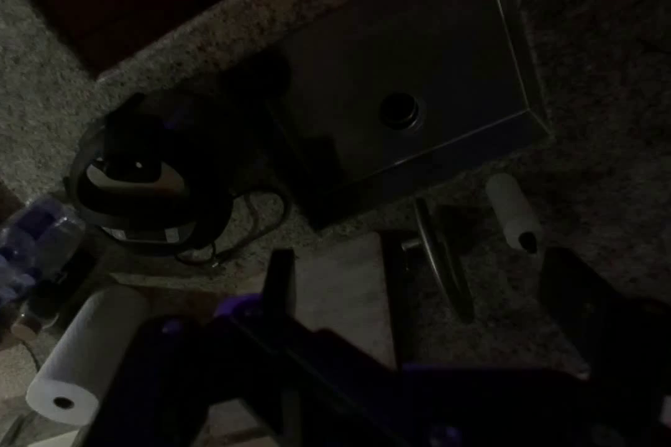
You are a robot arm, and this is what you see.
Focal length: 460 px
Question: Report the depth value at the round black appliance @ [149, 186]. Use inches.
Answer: 26.9

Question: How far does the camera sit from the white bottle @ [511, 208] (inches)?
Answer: 32.7

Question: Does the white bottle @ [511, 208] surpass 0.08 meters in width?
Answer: nope

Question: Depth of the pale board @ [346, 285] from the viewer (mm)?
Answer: 931

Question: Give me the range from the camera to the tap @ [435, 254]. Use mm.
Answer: 632

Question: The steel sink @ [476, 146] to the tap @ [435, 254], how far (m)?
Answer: 0.436

